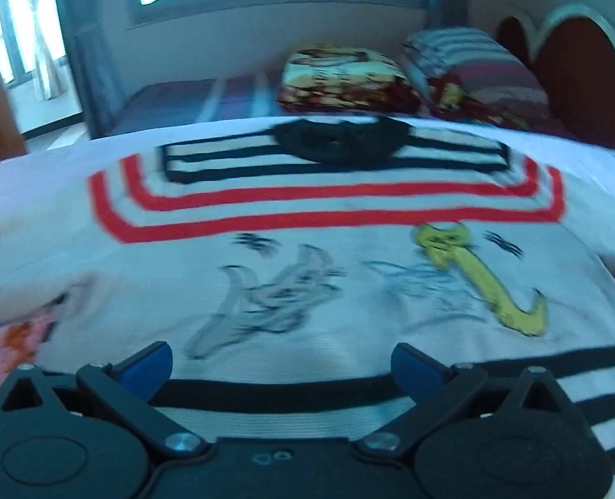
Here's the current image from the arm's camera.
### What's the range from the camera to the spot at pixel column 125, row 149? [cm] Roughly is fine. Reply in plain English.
I'd say 37 centimeters.

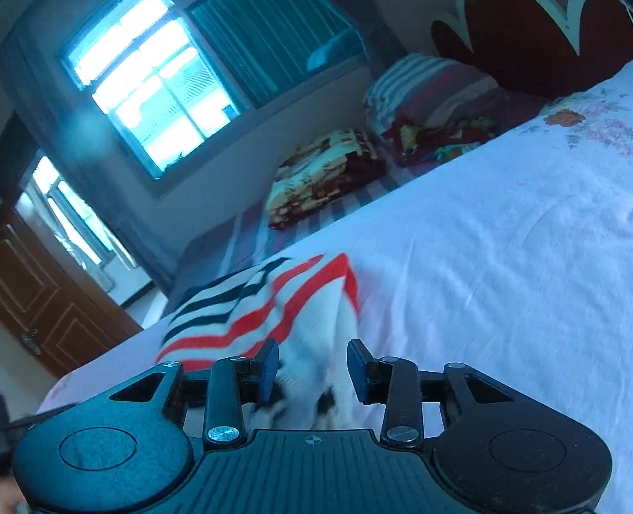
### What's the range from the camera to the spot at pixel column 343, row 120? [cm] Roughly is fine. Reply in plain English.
I'd say 162 centimeters.

